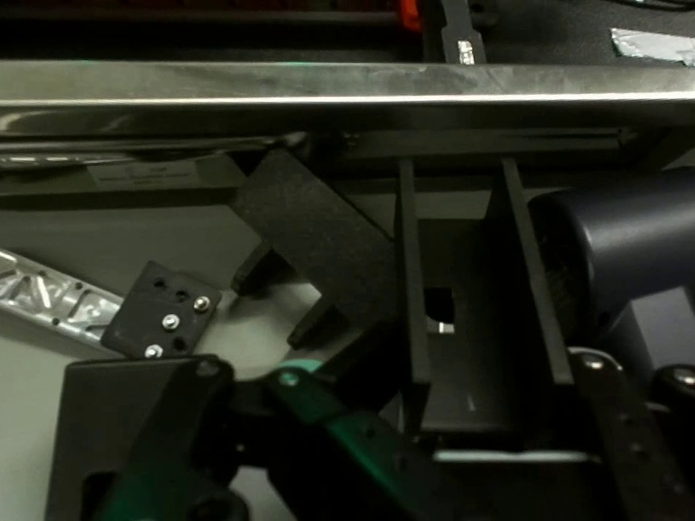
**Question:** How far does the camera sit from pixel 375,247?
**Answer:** 17.9 cm

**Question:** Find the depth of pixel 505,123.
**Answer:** 19.8 cm

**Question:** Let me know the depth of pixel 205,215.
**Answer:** 22.8 cm

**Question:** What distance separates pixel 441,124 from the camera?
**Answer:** 19.2 cm

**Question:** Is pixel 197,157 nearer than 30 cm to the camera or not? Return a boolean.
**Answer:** true

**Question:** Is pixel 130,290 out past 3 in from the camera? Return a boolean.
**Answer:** true

